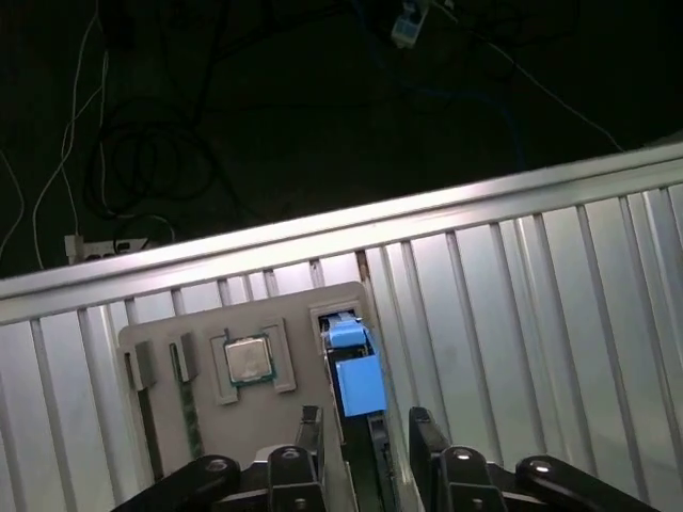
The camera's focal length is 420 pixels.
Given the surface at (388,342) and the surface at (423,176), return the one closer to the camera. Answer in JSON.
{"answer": "surface at (388,342)"}
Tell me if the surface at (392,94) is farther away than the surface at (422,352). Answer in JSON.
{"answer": true}
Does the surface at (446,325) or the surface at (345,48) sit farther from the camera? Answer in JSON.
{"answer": "surface at (345,48)"}
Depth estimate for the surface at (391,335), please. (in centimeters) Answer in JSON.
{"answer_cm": 36.1}
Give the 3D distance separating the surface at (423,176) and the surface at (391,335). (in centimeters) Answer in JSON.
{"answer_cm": 91.6}
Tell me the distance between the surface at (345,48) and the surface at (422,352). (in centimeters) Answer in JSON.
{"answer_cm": 108.3}
